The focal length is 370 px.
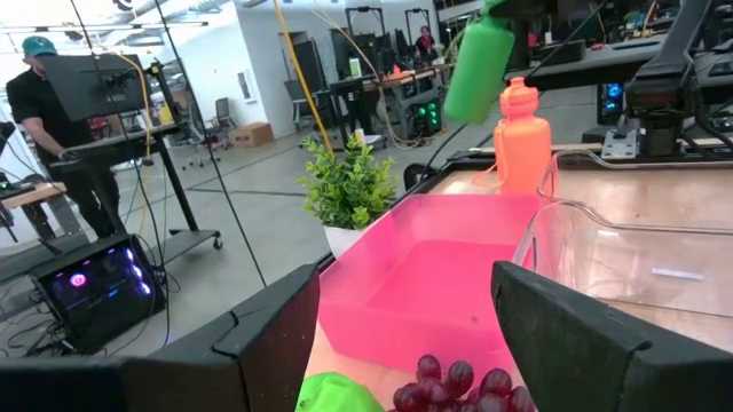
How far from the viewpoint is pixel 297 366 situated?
85mm

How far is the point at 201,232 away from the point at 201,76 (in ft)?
12.545

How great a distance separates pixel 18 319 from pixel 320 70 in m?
3.443

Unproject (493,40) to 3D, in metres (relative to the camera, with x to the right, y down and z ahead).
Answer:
(0.169, -0.232, 0.505)

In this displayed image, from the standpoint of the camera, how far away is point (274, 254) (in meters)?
2.455

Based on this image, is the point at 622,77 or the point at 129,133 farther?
the point at 129,133

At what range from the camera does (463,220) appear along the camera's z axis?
1.617ft

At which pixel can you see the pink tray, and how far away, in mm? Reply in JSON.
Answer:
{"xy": [424, 285], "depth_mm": 431}

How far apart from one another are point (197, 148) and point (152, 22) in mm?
1753

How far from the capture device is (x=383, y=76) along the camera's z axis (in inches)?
158.66

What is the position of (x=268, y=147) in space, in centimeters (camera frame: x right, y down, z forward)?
(-147.5, -92.0, 541.4)

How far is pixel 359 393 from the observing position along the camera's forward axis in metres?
0.237

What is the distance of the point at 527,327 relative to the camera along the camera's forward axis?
0.086 m

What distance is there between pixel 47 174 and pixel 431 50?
428.2 cm

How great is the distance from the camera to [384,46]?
4.177 metres

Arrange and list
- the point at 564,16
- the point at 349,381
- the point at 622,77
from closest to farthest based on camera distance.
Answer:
the point at 349,381 → the point at 564,16 → the point at 622,77

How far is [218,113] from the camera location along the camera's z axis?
222.95 inches

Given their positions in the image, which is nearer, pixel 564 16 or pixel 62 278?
pixel 564 16
